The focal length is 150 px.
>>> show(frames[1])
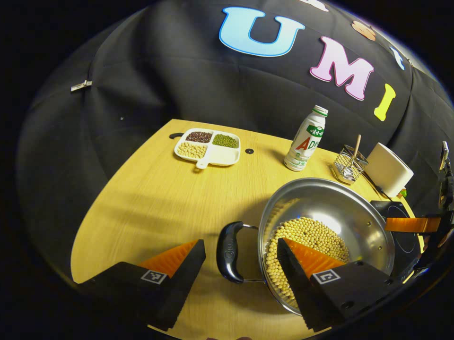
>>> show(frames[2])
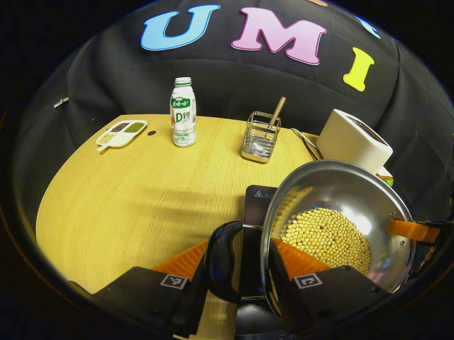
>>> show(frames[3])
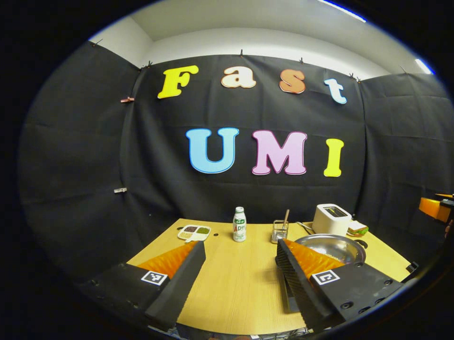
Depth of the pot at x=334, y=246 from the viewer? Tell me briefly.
It's about 41.2 cm away.

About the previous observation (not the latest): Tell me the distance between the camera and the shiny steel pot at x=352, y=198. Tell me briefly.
Close to 20.1 cm.

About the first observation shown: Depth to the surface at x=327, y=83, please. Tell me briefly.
It's about 43.8 cm away.

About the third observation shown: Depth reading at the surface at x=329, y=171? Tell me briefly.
I'd say 87.4 cm.

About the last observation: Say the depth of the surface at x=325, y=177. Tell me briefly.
That's 88.0 cm.

